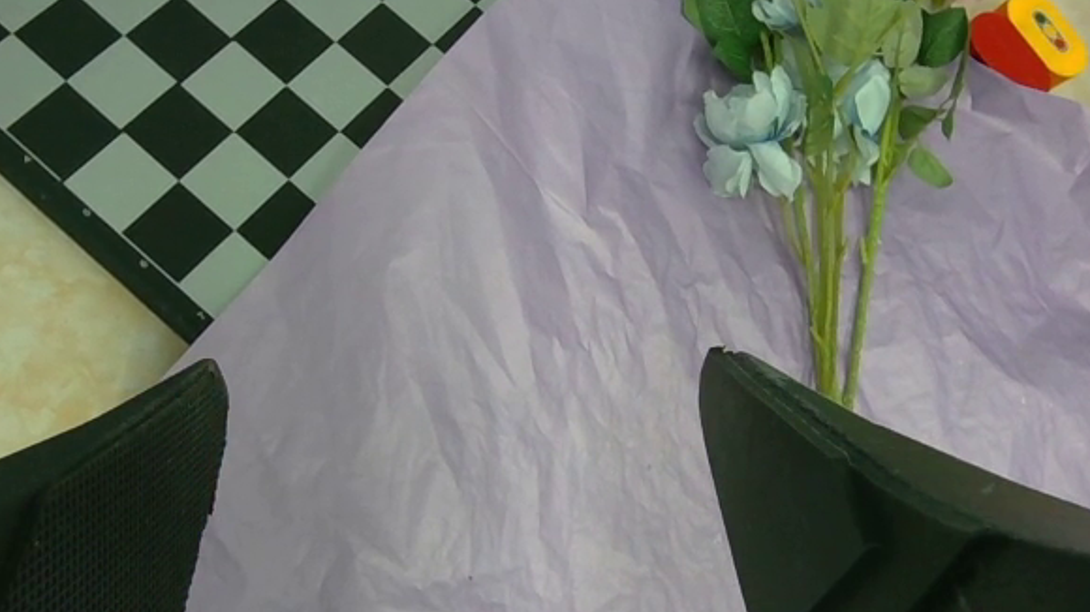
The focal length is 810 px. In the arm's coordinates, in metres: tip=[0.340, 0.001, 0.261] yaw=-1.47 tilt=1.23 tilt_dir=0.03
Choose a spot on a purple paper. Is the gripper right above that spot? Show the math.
Purple paper: at (468, 560)
Where the gripper would land: (377, 489)
Gap right in the image ≈ 0.042 m
Gap up in the image ≈ -0.029 m
Image right, in the arm's axes = (cos(yaw), sin(yaw)) = (cos(-1.47), sin(-1.47)) = (0.101, -0.995)
Image up, in the arm's axes = (-sin(yaw), cos(yaw)) = (0.995, 0.101)
Move = gap right * image right + gap up * image up = 0.042 * (0.101, -0.995) + (-0.029) * (0.995, 0.101) = (-0.025, -0.045) m
Goal = tip + move = (0.340, 0.001) + (-0.025, -0.045) = (0.315, -0.044) m
Distance to move = sqrt((-0.025)^2 + (-0.045)^2) = 0.051 m
Lined up (within 0.02 m)? 0.051 >= 0.02, so no
